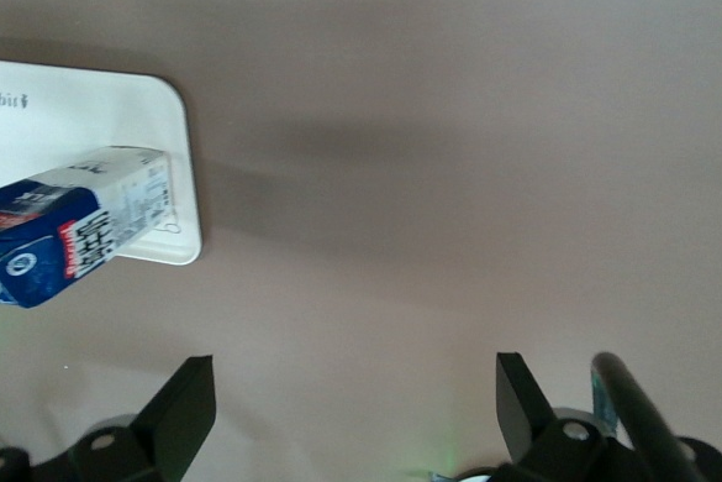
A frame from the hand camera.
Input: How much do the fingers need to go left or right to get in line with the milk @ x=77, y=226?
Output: left 23.5 centimetres
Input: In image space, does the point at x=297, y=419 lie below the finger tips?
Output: yes
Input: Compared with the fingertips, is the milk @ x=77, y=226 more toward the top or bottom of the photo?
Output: top
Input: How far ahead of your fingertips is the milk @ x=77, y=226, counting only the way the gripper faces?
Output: 21.9 centimetres
